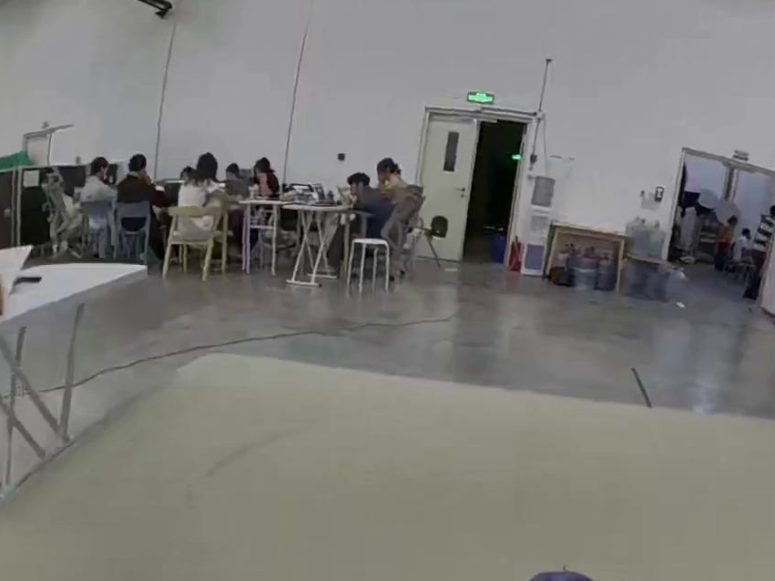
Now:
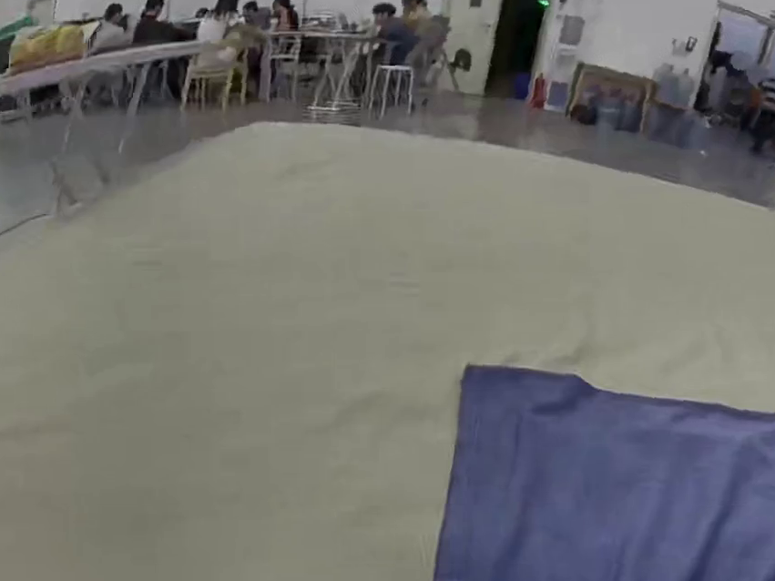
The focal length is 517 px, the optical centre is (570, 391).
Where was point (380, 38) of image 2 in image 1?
[356, 210]
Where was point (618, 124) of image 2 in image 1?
[595, 284]
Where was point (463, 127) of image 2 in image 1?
[443, 297]
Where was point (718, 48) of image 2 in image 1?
[686, 190]
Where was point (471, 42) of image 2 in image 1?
[446, 208]
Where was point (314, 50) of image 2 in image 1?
[293, 218]
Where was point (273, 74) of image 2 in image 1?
[253, 242]
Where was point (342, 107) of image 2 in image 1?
[321, 281]
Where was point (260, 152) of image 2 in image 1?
[201, 414]
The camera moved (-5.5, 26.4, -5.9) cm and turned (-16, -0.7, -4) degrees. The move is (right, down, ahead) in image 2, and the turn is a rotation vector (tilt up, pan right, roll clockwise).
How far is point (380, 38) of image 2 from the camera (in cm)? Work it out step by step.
Same point in image 1: (356, 210)
Lens distortion: too large to triangulate
Depth by eye ≈ 406.5 cm
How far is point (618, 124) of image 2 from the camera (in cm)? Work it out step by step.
Same point in image 1: (595, 284)
Lens distortion: too large to triangulate
Depth by eye ≈ 600.4 cm
